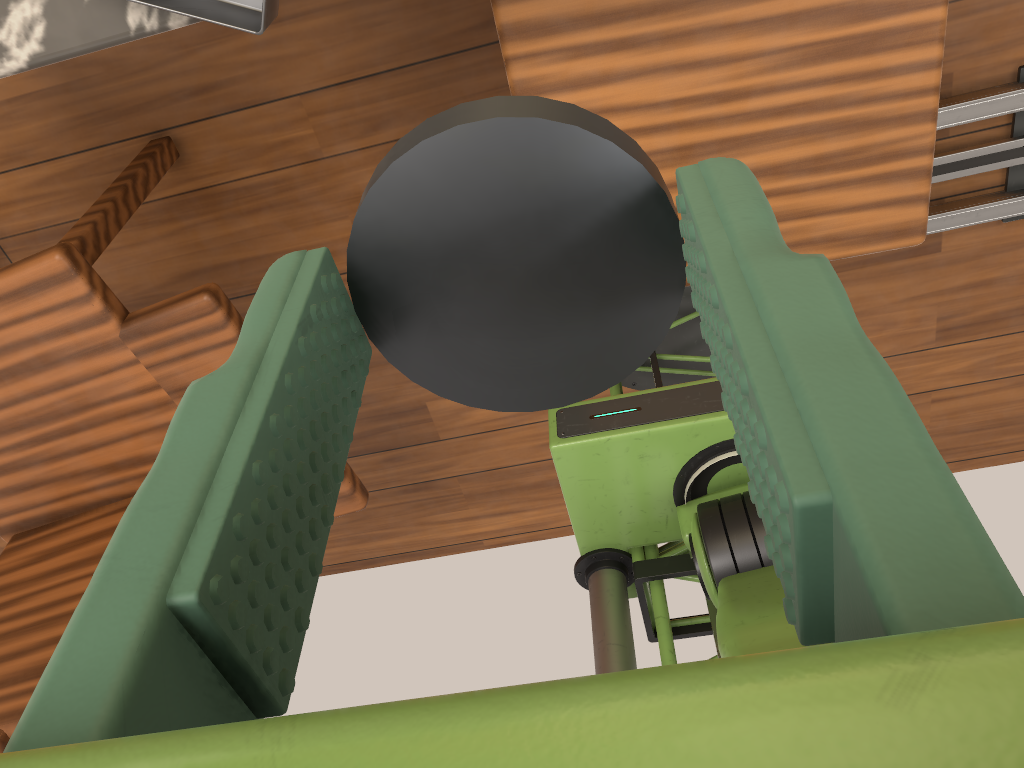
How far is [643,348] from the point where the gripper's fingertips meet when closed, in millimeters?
29

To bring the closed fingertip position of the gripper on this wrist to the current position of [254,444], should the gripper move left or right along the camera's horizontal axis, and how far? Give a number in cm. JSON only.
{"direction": "left", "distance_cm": 3.0}

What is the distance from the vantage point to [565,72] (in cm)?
107.1

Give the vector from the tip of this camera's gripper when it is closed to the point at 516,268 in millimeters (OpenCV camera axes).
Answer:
(1, 6, -12)

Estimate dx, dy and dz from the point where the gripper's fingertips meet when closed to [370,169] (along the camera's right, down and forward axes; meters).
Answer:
(-0.285, -0.407, 1.540)

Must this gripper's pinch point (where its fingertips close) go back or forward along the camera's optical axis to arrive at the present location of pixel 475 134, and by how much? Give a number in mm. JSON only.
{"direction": "back", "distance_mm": 22}

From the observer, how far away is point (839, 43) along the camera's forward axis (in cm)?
104.6

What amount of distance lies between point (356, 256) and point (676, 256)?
0.169 feet

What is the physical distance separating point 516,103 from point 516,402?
53mm

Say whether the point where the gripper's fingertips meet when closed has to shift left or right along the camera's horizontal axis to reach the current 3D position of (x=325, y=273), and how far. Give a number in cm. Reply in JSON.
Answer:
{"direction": "left", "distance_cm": 2.9}

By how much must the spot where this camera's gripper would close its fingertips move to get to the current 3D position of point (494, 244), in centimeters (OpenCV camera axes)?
(-0.3, 0.3, -1.5)

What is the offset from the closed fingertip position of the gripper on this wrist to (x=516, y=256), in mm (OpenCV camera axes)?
(1, 5, -13)

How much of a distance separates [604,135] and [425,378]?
2.09 inches

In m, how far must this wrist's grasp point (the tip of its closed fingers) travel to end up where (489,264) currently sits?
0.01

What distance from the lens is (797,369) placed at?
83 mm

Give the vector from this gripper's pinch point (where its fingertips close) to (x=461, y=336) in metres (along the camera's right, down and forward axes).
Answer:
(-0.009, 0.017, -0.004)

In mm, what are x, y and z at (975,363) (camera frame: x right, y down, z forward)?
(1091, -48, 1968)

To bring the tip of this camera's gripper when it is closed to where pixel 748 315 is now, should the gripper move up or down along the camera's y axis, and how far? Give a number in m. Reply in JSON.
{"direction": "down", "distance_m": 0.017}

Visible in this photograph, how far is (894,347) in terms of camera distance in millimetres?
1942

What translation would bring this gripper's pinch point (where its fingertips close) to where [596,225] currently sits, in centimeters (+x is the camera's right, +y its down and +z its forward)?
(1.3, 0.0, -1.6)
